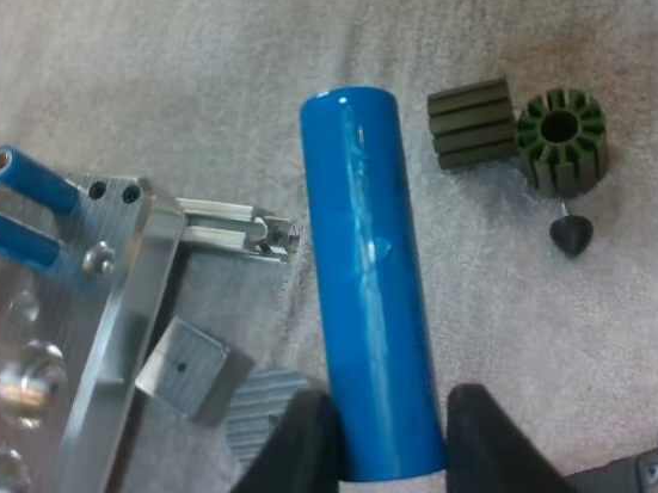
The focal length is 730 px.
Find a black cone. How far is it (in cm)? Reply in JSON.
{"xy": [572, 233], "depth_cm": 34.0}
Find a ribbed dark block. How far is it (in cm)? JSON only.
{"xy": [471, 123], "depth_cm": 35.9}
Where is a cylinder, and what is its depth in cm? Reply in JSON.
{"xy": [369, 291], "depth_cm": 10.1}
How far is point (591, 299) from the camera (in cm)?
34.3
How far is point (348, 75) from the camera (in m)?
0.432
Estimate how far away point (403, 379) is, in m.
0.099
